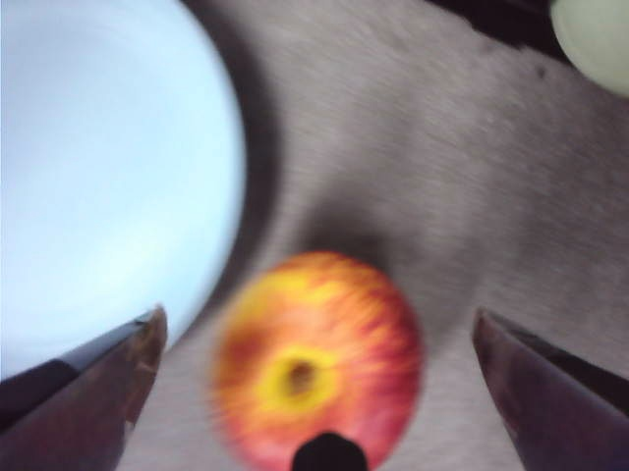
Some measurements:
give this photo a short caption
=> gripper over a red and yellow apple
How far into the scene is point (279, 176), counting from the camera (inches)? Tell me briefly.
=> The camera is 7.7 inches from point (279, 176).
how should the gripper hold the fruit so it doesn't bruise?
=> gently, around its sides
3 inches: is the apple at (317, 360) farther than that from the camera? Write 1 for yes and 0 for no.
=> 1
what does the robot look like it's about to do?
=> probably pick up the apple
